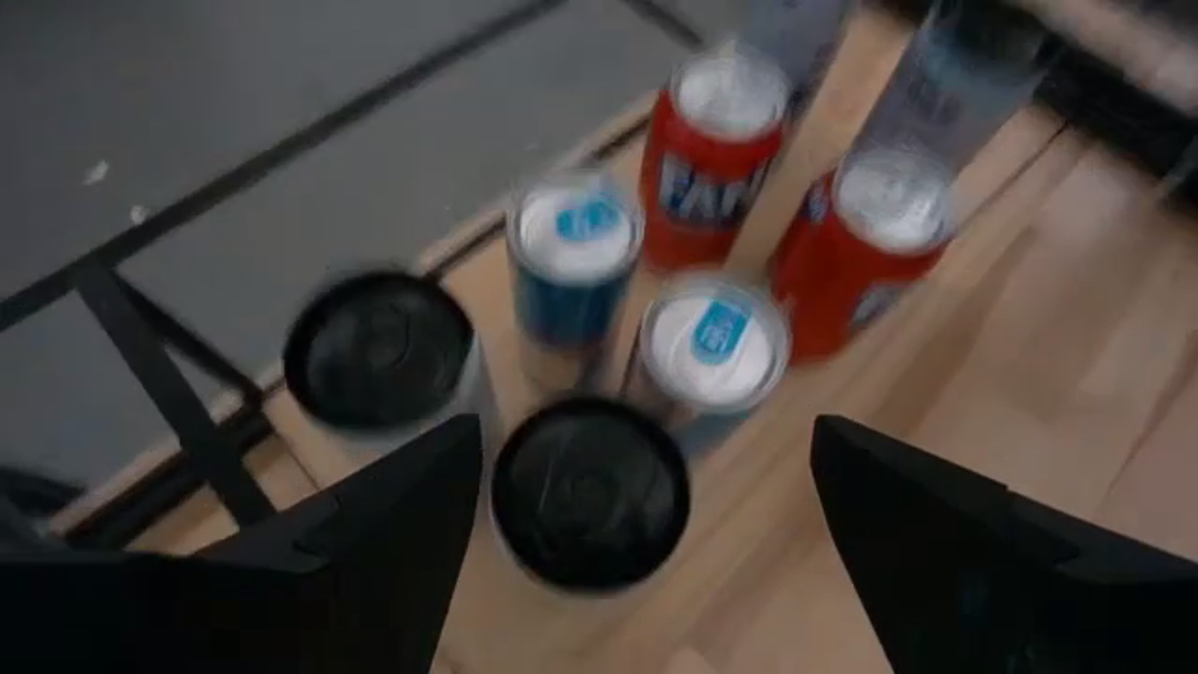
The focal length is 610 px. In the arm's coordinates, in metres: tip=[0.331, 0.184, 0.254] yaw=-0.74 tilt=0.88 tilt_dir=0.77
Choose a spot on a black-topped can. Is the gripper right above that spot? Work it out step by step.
Black-topped can: at (584, 491)
Spot straight below the gripper: (626, 524)
Error right in the image ≈ -0.012 m
Error up in the image ≈ 0.008 m
Image right, in the arm's axes = (cos(yaw), sin(yaw)) = (cos(-0.74), sin(-0.74)) = (0.738, -0.674)
Image up, in the arm's axes = (-sin(yaw), cos(yaw)) = (0.674, 0.738)
Move = error right × image right + error up × image up = -0.012 × (0.738, -0.674) + 0.008 × (0.674, 0.738) = (-0.003, 0.014) m
Goal = tip + move = (0.331, 0.184) + (-0.003, 0.014) = (0.328, 0.198) m
Distance to move = √((-0.003)² + 0.014²) = 0.014 m
Lined up (within 0.02 m)? 0.014 < 0.02, so yes
